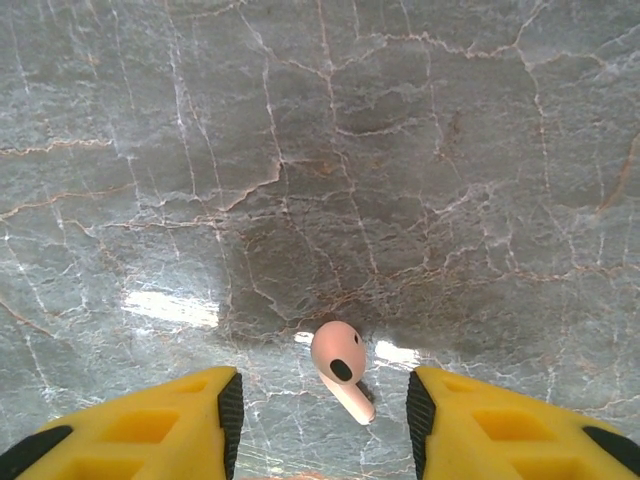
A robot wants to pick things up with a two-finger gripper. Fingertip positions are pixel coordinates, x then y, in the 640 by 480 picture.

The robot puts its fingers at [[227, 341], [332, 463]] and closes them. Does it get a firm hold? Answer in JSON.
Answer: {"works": false, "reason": "misses"}

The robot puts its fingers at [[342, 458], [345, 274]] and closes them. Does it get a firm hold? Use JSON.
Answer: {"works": true}

